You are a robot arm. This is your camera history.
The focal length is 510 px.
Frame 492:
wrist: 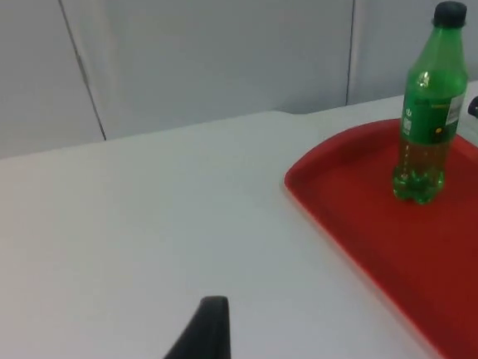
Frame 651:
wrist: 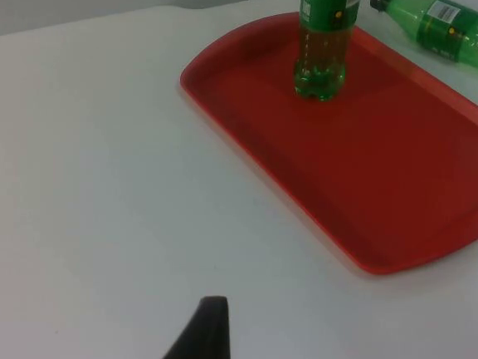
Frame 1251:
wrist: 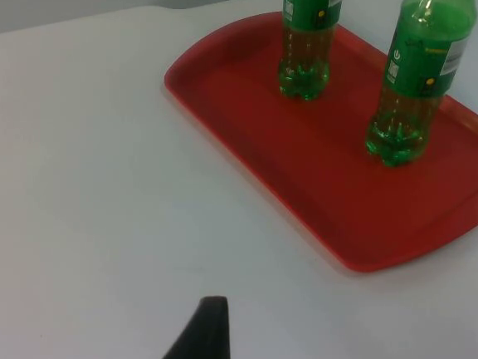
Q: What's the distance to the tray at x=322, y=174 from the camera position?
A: approx. 20.9 inches
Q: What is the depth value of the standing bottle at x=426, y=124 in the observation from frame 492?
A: approx. 21.7 inches
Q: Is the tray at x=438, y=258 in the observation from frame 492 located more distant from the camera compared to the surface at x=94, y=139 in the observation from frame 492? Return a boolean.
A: false
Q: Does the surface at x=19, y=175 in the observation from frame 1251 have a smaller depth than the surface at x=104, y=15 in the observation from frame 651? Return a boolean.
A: true
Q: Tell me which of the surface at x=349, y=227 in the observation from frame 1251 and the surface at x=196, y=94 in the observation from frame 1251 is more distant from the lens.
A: the surface at x=196, y=94 in the observation from frame 1251
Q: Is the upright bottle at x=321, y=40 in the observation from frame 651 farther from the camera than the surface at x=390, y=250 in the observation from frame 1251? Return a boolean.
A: true
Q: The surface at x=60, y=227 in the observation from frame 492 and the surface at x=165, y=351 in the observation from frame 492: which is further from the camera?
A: the surface at x=60, y=227 in the observation from frame 492
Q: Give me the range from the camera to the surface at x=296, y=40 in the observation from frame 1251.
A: approx. 21.7 inches
